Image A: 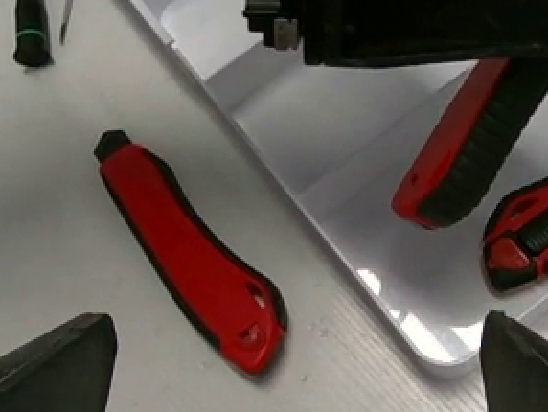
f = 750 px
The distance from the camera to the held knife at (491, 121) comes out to 24.4 cm.
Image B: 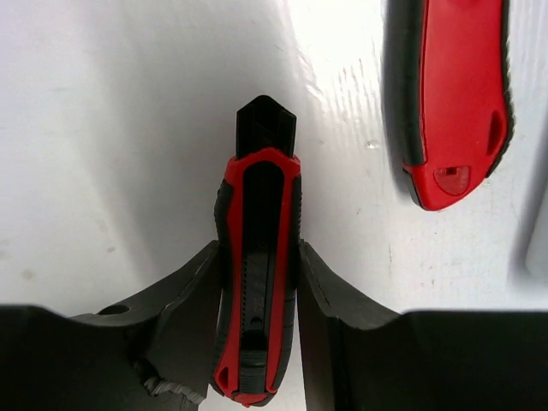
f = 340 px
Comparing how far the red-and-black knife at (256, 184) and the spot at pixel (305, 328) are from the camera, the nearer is the spot at pixel (305, 328).
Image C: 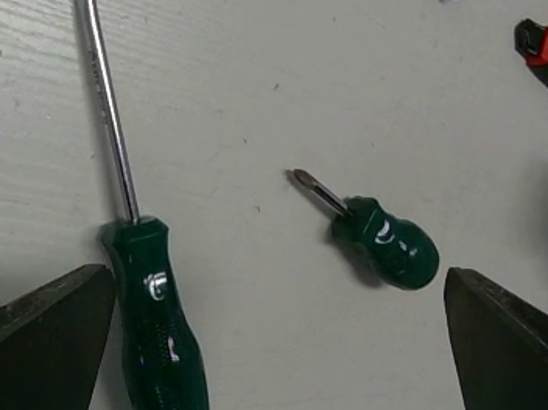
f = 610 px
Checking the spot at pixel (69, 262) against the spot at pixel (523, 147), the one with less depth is the spot at pixel (69, 262).
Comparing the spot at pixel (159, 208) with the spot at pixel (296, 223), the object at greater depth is the spot at pixel (296, 223).
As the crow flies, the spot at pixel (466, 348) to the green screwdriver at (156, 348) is 13.2 cm.
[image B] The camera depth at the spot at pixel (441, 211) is 15.8 cm.
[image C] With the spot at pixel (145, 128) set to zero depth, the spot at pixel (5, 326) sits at -13.5 cm.
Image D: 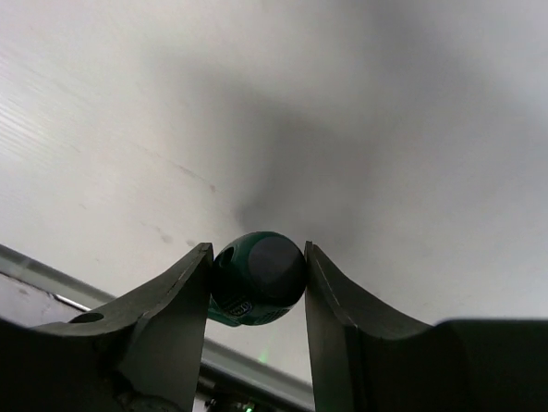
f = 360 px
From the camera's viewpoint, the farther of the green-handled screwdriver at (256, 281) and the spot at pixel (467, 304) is the spot at pixel (467, 304).
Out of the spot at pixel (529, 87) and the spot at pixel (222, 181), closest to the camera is the spot at pixel (529, 87).
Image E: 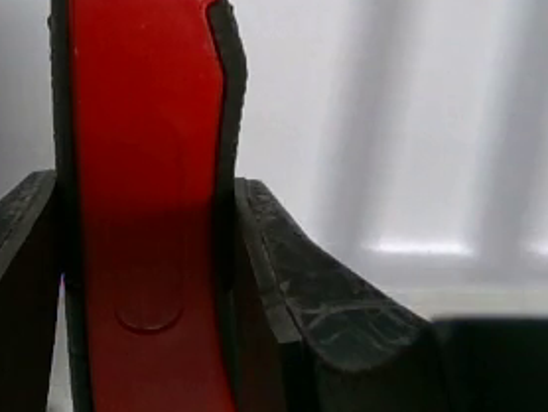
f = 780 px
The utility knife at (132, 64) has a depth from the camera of 12.1 cm.
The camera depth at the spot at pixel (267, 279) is 9.7 cm.
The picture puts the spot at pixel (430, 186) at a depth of 32.7 cm.
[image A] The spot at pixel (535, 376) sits 11.1 cm from the camera.
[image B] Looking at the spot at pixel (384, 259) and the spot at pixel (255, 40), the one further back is the spot at pixel (384, 259).
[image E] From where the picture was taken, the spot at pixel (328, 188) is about 30.2 cm away.
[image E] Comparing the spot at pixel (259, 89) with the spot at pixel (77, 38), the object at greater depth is the spot at pixel (259, 89).
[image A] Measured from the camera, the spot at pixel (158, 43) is 43.1 cm away.
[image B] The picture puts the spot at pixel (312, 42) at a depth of 12.7 cm.
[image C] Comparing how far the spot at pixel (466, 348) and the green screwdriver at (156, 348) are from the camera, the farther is the green screwdriver at (156, 348).
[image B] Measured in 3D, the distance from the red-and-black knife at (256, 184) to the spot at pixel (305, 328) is 5.2 cm.
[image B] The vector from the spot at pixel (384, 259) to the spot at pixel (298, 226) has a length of 6.5 cm.
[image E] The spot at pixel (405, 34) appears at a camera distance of 29.9 cm.
